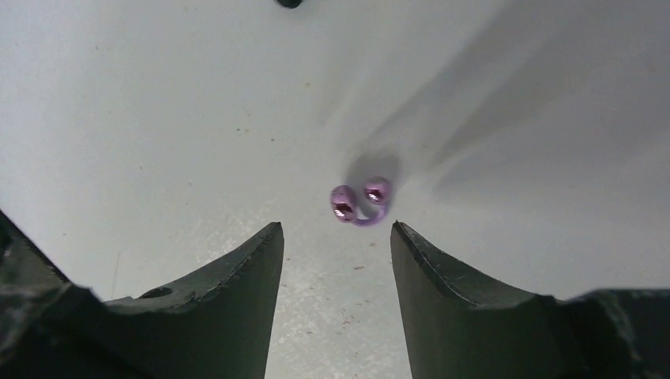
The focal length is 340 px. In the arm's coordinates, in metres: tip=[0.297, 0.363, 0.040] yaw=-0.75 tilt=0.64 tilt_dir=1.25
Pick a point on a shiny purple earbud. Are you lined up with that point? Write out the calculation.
Shiny purple earbud: pixel (378, 185)
Spot straight below the gripper: (350, 212)
Error right in the picture ≈ 0.013 m
Error up in the picture ≈ 0.014 m
Picture right, in the arm's axes = (cos(yaw), sin(yaw)) = (cos(-0.75), sin(-0.75)) = (0.732, -0.682)
Picture up, in the arm's axes = (-sin(yaw), cos(yaw)) = (0.682, 0.732)
Move = error right × picture right + error up × picture up = 0.013 × (0.732, -0.682) + 0.014 × (0.682, 0.732) = (0.019, 0.001) m
Goal = tip + move = (0.297, 0.363) + (0.019, 0.001) = (0.316, 0.364) m
Distance to move = √(0.019² + 0.001²) = 0.019 m
Lined up (within 0.02 m)? 0.019 < 0.02, so yes
